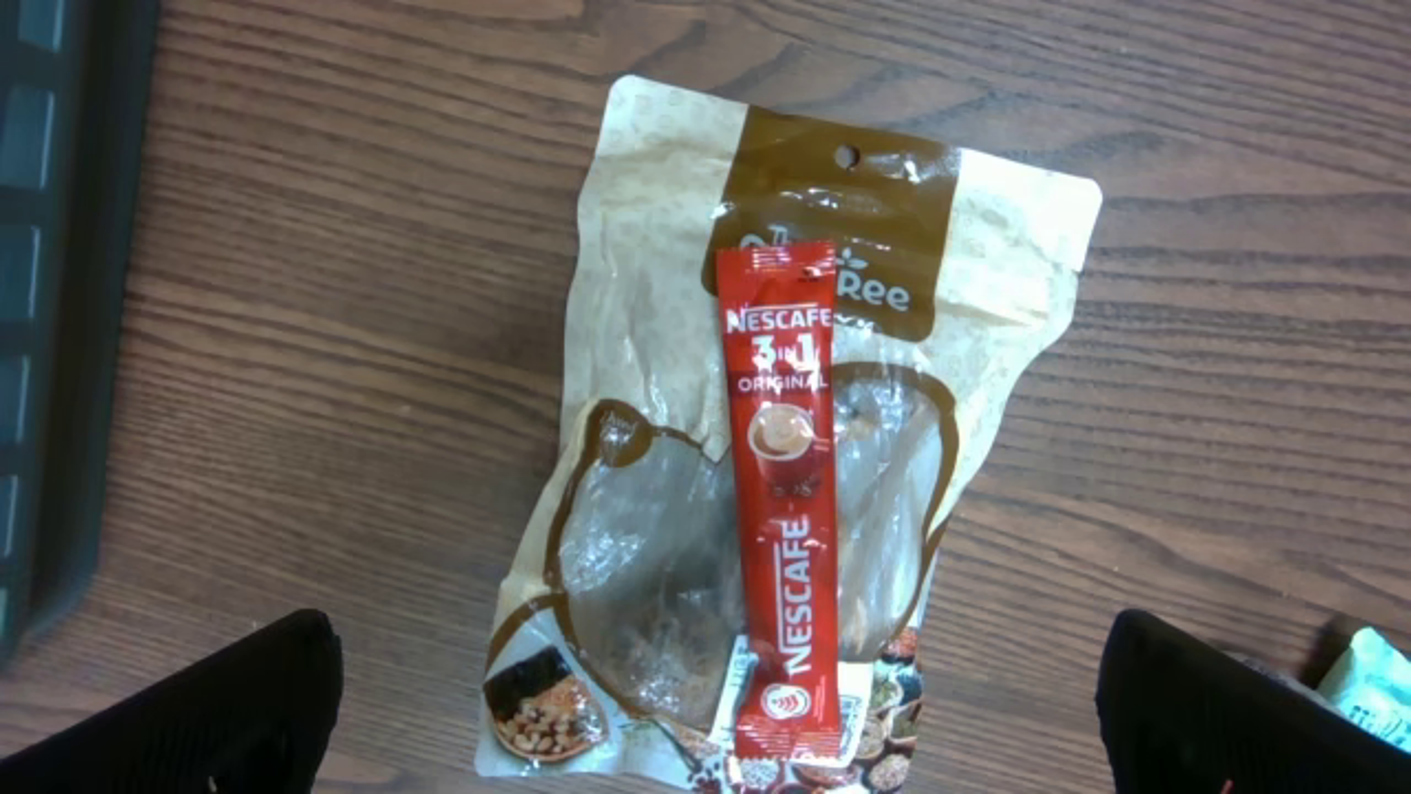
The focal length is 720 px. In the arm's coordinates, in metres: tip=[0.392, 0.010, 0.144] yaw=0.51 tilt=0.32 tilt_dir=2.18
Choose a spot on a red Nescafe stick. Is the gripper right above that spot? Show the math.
Red Nescafe stick: at (777, 283)
Going straight down, the gripper lands at: (719, 458)
Offset right in the picture: about 0.016 m
Offset up in the picture: about 0.051 m
Picture right, in the arm's axes = (cos(yaw), sin(yaw)) = (cos(0.51), sin(0.51)) = (0.873, 0.488)
Picture up, in the arm's axes = (-sin(yaw), cos(yaw)) = (-0.488, 0.873)
Move = offset right * picture right + offset up * picture up = 0.016 * (0.873, 0.488) + 0.051 * (-0.488, 0.873) = (-0.011, 0.052) m
Target = tip + move = (0.392, 0.010) + (-0.011, 0.052) = (0.381, 0.062) m
Length of the move = sqrt((-0.011)^2 + 0.052^2) = 0.053 m
Lined up (within 0.02 m)? 0.053 >= 0.02, so no
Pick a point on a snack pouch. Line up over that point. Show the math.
Snack pouch: at (957, 228)
Going straight down, the gripper lands at: (719, 458)
Offset right in the picture: about 0.072 m
Offset up in the picture: about 0.069 m
Picture right, in the arm's axes = (cos(yaw), sin(yaw)) = (cos(0.51), sin(0.51)) = (0.873, 0.488)
Picture up, in the arm's axes = (-sin(yaw), cos(yaw)) = (-0.488, 0.873)
Move = offset right * picture right + offset up * picture up = 0.072 * (0.873, 0.488) + 0.069 * (-0.488, 0.873) = (0.029, 0.095) m
Target = tip + move = (0.392, 0.010) + (0.029, 0.095) = (0.421, 0.105) m
Length of the move = sqrt(0.029^2 + 0.095^2) = 0.099 m
Lined up before the move (within 0.02 m)? 0.099 >= 0.02, so no
